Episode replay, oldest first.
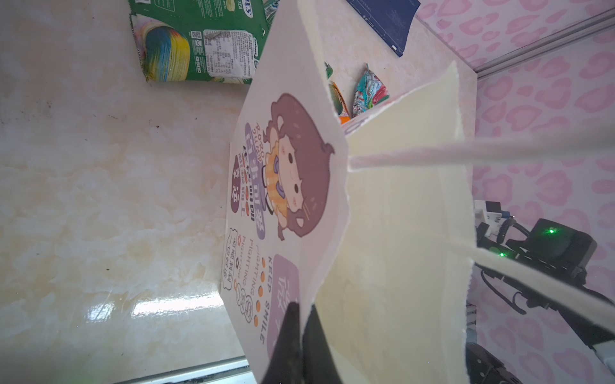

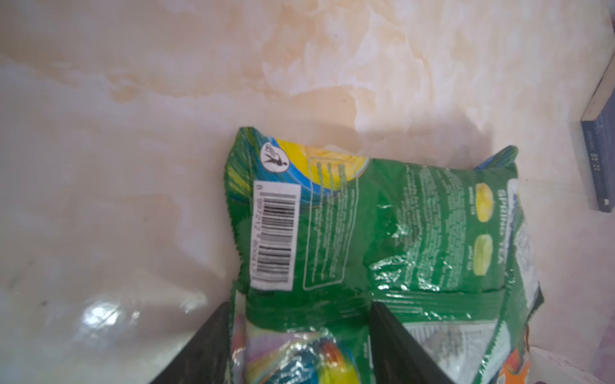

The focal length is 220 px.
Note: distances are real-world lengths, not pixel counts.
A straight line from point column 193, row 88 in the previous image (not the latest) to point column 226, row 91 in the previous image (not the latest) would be 0.043 m long.
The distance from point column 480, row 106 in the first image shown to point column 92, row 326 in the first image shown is 1.078 m.
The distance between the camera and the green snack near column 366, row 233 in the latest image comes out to 0.085 m.
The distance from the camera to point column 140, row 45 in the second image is 0.067 m.
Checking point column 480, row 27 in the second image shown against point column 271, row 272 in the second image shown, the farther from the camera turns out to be point column 480, row 27 in the second image shown.
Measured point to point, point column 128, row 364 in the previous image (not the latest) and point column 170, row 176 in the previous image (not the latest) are 0.214 m apart.
